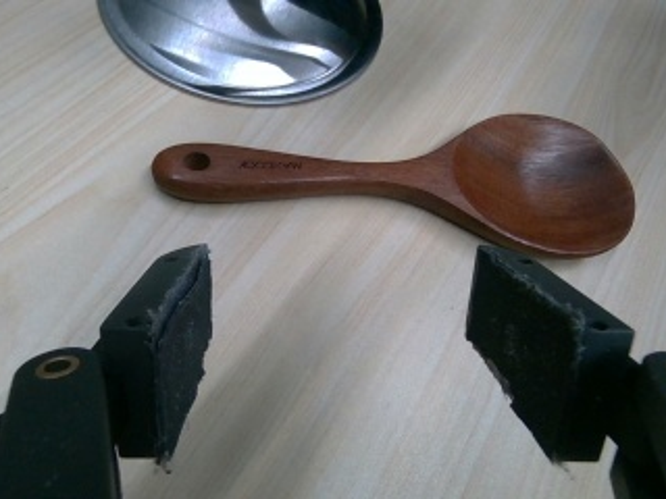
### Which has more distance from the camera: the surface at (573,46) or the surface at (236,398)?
the surface at (573,46)

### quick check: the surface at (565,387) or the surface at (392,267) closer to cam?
the surface at (565,387)

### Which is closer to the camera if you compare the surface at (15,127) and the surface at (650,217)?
the surface at (15,127)

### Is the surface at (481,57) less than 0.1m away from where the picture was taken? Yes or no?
no

